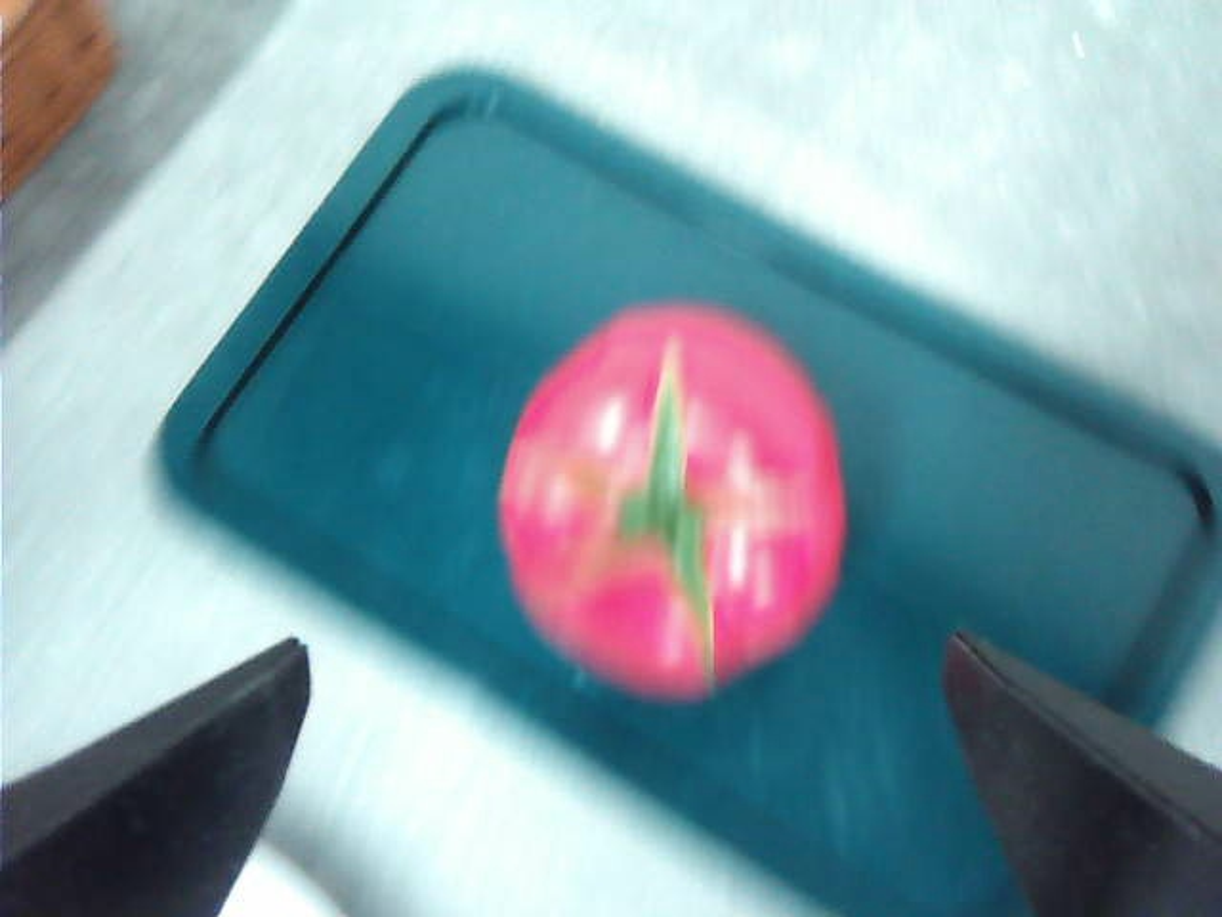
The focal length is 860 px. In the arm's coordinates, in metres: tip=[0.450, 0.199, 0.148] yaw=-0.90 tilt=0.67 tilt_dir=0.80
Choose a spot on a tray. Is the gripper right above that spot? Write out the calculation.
Tray: pixel (382, 404)
Where the gripper would land: (652, 678)
Gap right in the picture ≈ -0.079 m
Gap up in the picture ≈ 0.076 m
Picture right, in the arm's axes = (cos(yaw), sin(yaw)) = (cos(-0.90), sin(-0.90)) = (0.622, -0.783)
Picture up, in the arm's axes = (-sin(yaw), cos(yaw)) = (0.783, 0.622)
Move = gap right × picture right + gap up × picture up = -0.079 × (0.622, -0.783) + 0.076 × (0.783, 0.622) = (0.010, 0.109) m
Goal = tip + move = (0.450, 0.199) + (0.010, 0.109) = (0.460, 0.308) m
Distance to move = √(0.010² + 0.109²) = 0.109 m
Lined up (within 0.02 m)? 0.109 ≥ 0.02, so no
